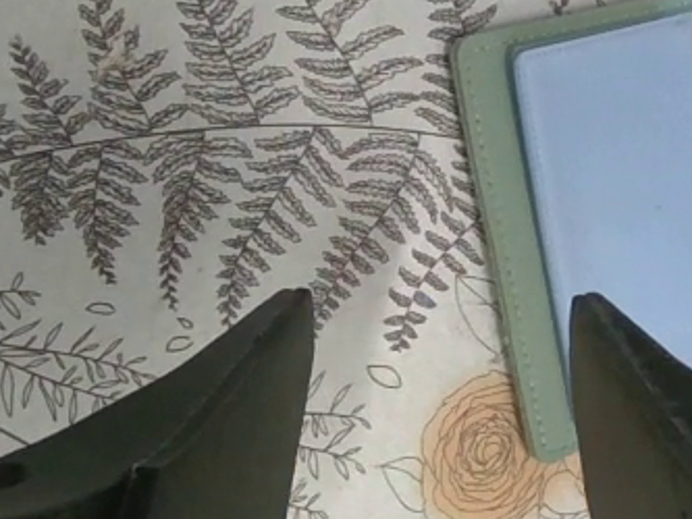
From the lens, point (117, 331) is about 0.182 m away.
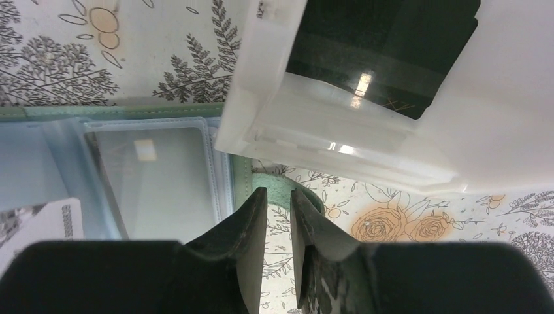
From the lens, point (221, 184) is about 0.155 m away.
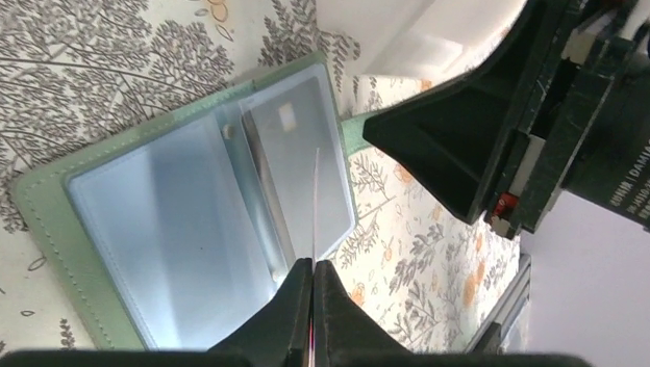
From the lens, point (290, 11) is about 0.217 m away.
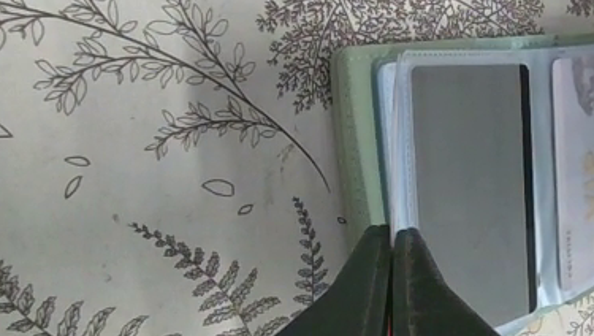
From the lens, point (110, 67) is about 0.154 m away.
